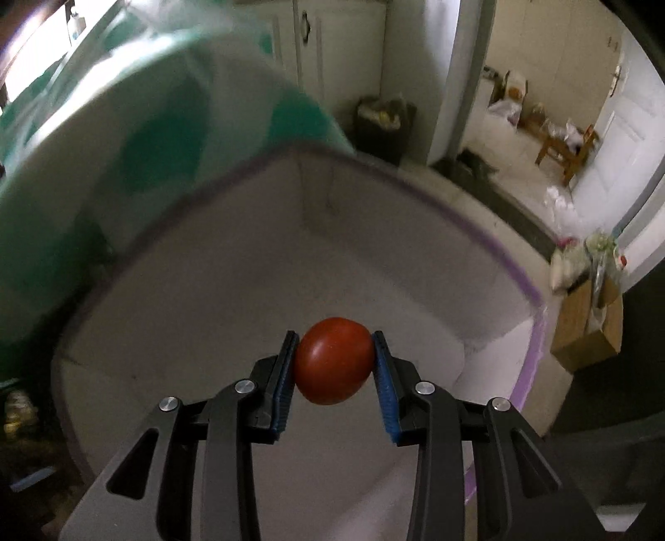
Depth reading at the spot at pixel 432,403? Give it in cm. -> 7.1 centimetres
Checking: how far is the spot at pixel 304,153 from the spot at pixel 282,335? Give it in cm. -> 16.7 centimetres
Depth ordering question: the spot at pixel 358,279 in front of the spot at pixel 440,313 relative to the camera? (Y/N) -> N
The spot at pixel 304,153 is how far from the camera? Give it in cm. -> 20.8 centimetres
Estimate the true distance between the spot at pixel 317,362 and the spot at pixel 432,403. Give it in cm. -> 4.7 centimetres
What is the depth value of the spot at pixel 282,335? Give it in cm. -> 23.1 centimetres
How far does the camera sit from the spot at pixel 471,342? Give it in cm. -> 20.9 centimetres
